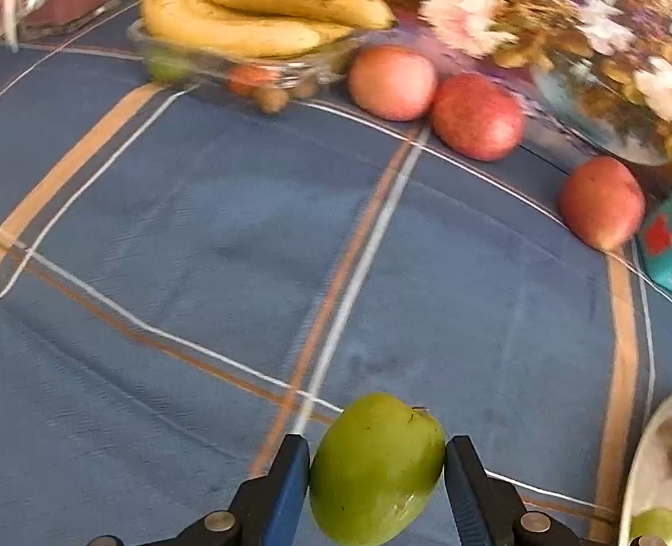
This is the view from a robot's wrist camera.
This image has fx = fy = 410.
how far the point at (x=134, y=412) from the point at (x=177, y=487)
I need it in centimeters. 4.2 centimeters.
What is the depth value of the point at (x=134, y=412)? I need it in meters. 0.168 meters.
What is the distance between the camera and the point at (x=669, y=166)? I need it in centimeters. 29.3 centimeters.
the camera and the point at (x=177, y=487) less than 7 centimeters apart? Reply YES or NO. NO.
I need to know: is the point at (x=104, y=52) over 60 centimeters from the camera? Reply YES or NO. NO.
